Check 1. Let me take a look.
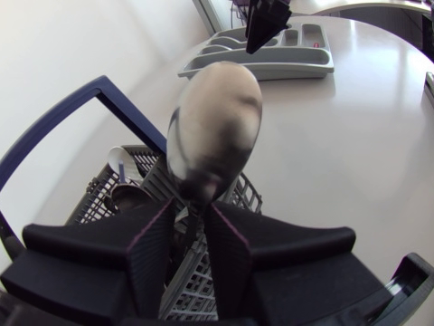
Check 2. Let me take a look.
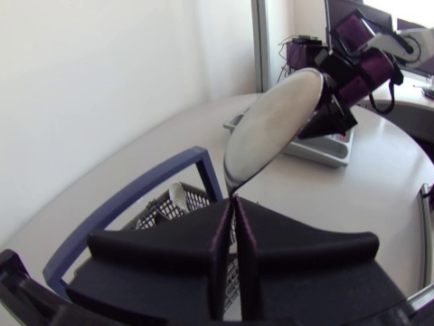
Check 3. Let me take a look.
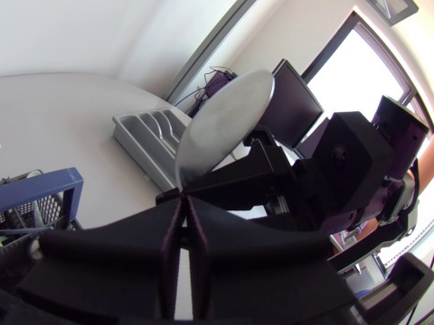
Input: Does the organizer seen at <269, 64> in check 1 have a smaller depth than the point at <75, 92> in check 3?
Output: yes
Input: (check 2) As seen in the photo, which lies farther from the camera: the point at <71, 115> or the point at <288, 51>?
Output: point at <288, 51>
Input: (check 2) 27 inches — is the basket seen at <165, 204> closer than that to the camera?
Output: yes
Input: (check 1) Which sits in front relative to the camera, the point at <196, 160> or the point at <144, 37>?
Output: point at <196, 160>
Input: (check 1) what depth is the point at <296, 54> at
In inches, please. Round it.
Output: 15
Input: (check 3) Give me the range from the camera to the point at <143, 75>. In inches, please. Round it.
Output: 39
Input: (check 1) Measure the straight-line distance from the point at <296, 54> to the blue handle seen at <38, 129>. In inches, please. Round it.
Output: 18
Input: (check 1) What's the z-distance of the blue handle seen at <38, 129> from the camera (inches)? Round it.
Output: 3
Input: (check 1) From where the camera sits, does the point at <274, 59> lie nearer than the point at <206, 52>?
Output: yes
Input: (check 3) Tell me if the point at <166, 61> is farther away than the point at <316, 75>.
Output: no
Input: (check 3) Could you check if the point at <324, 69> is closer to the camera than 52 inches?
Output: no
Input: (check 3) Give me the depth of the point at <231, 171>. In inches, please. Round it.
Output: 5
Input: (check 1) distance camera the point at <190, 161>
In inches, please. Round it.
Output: 3
